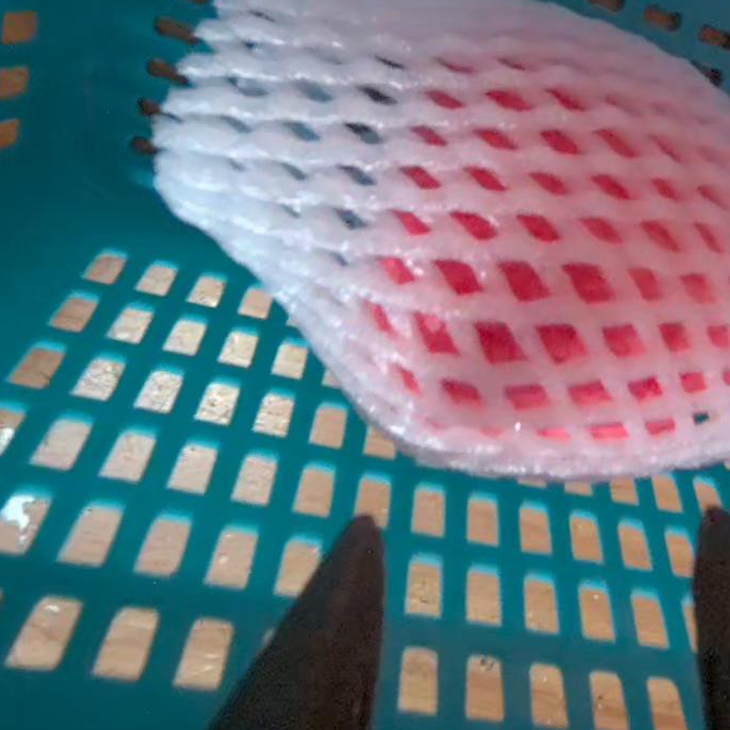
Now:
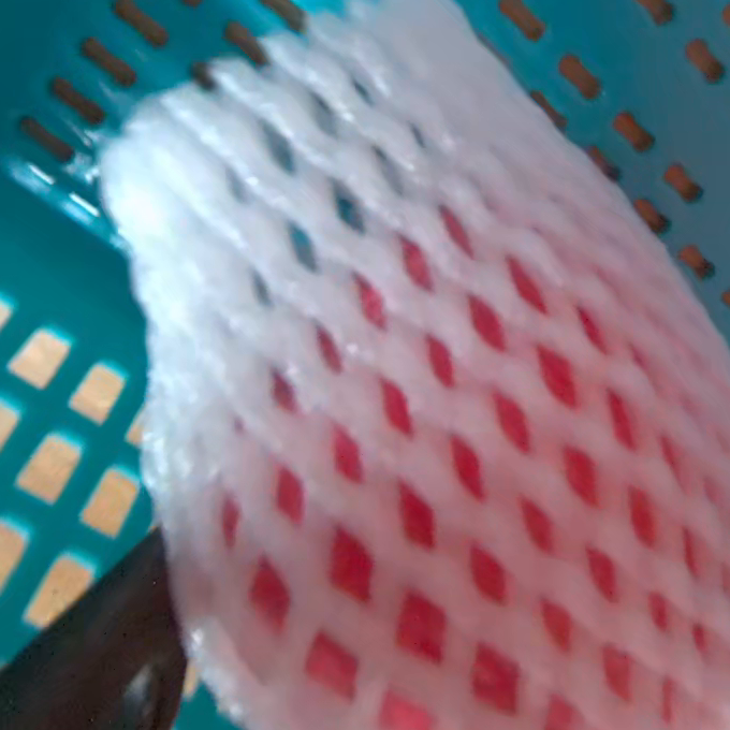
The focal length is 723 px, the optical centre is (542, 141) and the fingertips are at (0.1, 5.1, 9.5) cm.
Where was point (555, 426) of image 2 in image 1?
[578, 170]
